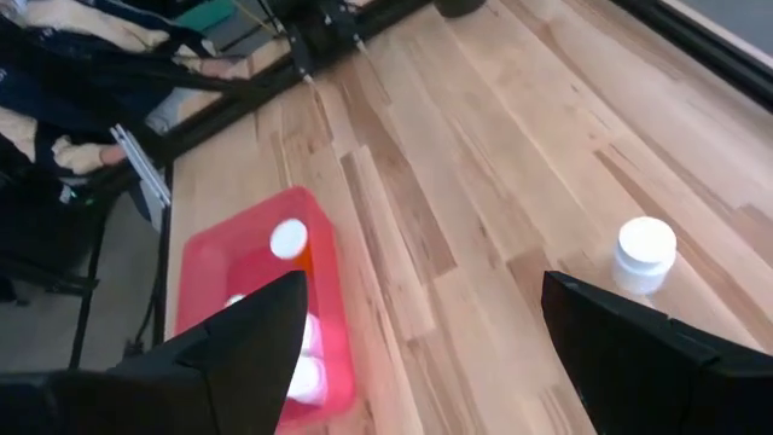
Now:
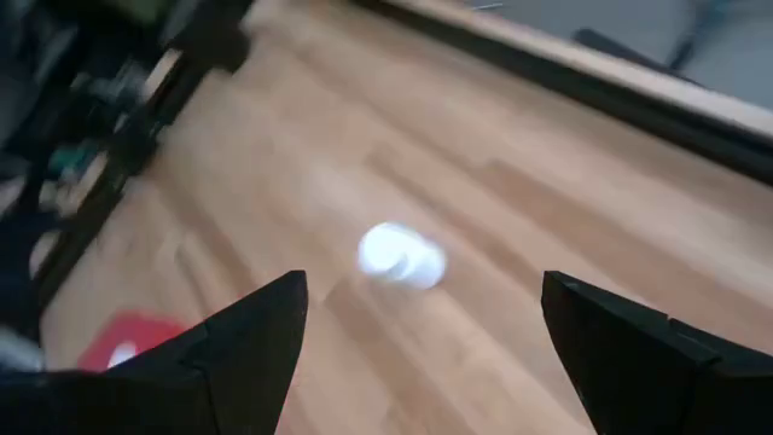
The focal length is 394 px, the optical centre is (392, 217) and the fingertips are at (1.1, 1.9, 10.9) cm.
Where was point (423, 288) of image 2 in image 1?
[638, 291]
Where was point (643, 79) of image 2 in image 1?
out of view
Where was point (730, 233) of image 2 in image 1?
out of view
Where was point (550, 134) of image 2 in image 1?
out of view
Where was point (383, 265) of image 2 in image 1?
[643, 259]
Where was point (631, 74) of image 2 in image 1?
out of view
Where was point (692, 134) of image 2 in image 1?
out of view
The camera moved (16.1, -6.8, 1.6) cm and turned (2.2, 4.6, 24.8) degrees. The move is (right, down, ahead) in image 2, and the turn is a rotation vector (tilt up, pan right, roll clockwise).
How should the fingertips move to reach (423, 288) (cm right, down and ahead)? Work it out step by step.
In image 1: (638, 291)
Lens distortion: small
With the camera's turn undone = (638, 291) rotated by (-2.2, -4.6, -24.8) degrees = (608, 203)
Shift in x = 608 − 423 = 185 px
Pixels from centre = 608 − 392 = 216 px
Depth = (focal length × move right − pixels from centre × move ahead) / shift = (394 × 16.1 − 216 × 1.6) / 185 = (6343.4 − 345.6) / 185 = 5997.8 / 185 = 32.4 cm
Right of the camera = (x − centre x) × depth / focal length = (423 − 392) × 32.4 / 394 = 2.5 cm
Down from the camera = (y − centre y) × depth / focal length = (288 − 217) × 32.4 / 394 = 5.8 cm
From the fingertips = (right, down, depth) − fingertips = (2.5, 5.8, 32.4) − (1.1, 1.9, 10.9) = (1.4, 3.9, 21.5) cm
Between the fingers? no
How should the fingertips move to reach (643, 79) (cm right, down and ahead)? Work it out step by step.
In image 1: out of view, so can't triangulate
Estimated depth ≈ 27.8 cm
Right of the camera ≈ 17.9 cm
Down from the camera ≈ -9.9 cm
From the fingertips = (right, down, depth) − fingertips = (17.9, -9.9, 27.8) − (1.1, 1.9, 10.9) = (16.8, -11.8, 16.9) cm
Between the fingers? no
